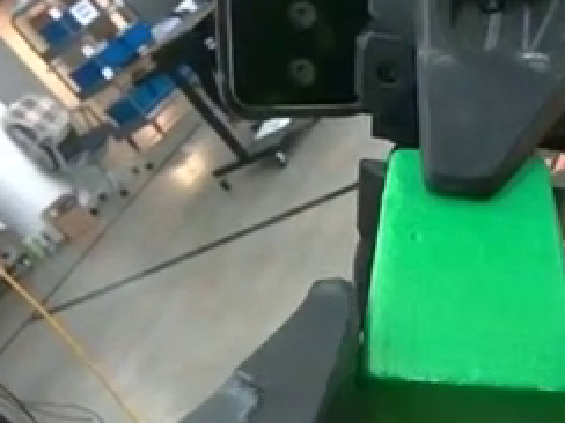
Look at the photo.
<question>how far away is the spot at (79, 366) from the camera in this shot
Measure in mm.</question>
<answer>Approximately 4160 mm</answer>
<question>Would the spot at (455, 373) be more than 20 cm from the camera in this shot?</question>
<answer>No</answer>
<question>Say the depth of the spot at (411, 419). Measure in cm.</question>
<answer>Approximately 9.3 cm</answer>
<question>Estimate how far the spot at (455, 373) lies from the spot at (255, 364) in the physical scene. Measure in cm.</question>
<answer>Approximately 2.6 cm</answer>
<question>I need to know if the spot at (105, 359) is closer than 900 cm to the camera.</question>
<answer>Yes</answer>
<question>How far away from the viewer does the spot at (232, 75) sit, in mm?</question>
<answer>Approximately 227 mm</answer>
